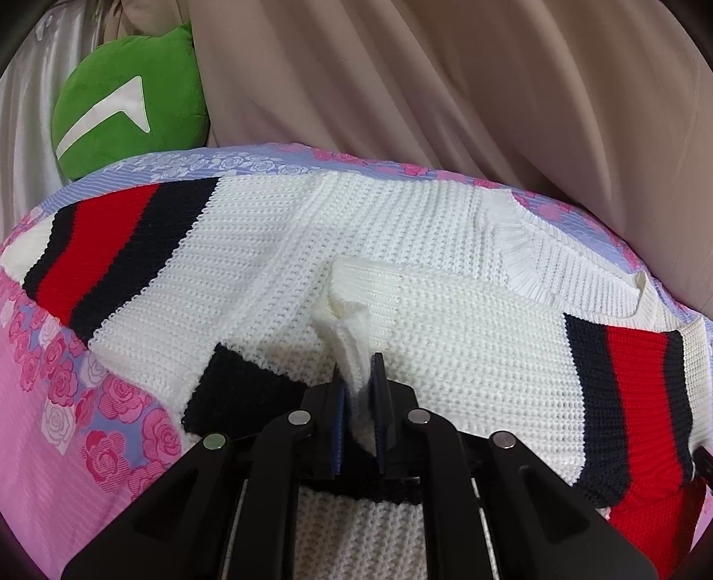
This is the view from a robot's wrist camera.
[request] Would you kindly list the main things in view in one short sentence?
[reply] There is a white sweater with red and black stripes, a green cushion with a white shape on it, a floral cloth, beige and pale grey drapery, and a black gripper.
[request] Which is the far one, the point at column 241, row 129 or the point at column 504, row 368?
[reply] the point at column 241, row 129
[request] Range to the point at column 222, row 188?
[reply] 18.3 centimeters
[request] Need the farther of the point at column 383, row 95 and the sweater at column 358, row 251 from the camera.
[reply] the point at column 383, row 95
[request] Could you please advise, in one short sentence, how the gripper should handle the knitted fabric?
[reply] Pinch a fold of it gently and move slowly so the knit isn't snagged or stretched.
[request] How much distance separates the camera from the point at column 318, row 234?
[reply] 16.0 centimeters
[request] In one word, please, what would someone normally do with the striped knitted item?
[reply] Wear
